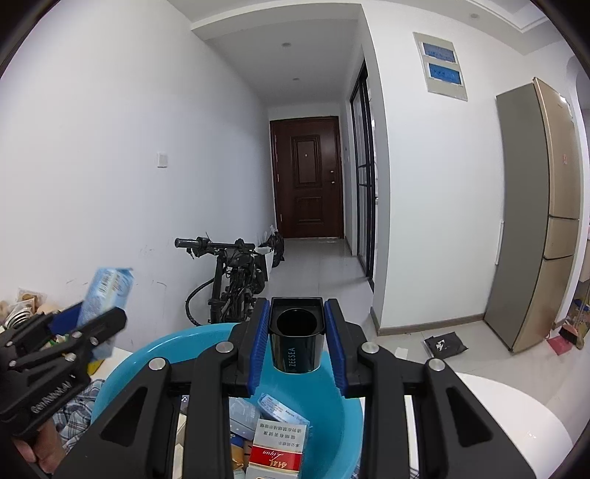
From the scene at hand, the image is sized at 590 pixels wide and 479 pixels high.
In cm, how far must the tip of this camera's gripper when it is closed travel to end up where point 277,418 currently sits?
18.7

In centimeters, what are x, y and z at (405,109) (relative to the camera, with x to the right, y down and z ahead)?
(64.3, -79.5, 102.2)

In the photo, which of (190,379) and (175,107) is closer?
(190,379)

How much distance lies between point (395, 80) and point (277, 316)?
1.459 meters

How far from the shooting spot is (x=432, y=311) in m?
1.359

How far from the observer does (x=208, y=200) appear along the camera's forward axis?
1628 millimetres

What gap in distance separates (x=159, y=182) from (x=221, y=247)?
57.0 centimetres

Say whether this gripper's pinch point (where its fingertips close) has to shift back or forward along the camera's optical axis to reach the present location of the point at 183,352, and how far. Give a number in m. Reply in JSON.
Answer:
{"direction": "forward", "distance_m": 0.188}

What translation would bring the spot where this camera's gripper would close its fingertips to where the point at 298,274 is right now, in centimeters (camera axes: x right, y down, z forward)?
(5.2, 29.3, 251.5)

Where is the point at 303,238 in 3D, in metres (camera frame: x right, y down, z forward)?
(0.175, -0.149, 4.096)

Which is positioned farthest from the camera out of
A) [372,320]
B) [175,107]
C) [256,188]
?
[256,188]

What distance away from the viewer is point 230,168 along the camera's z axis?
2.029 meters

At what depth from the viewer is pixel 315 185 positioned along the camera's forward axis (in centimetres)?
378.5

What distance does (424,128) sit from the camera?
3.394ft

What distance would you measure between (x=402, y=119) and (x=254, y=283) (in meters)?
1.744

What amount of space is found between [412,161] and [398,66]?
2.065 ft

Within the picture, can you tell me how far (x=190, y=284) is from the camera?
1.355 meters

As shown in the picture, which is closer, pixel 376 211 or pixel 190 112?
pixel 190 112

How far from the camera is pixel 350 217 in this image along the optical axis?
10.639ft

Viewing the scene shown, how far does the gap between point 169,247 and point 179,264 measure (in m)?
0.138

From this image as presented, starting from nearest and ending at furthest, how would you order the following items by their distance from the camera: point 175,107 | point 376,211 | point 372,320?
point 175,107, point 372,320, point 376,211

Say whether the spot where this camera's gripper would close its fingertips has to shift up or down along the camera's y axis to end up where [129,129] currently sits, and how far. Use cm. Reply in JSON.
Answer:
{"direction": "up", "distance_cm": 58.3}

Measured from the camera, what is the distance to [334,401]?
0.705 feet

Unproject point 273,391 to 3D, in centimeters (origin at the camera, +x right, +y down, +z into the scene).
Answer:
(-3.2, 23.1, 30.7)

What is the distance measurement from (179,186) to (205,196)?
0.347 m

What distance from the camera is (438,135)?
3.371 feet

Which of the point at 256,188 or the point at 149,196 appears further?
the point at 256,188
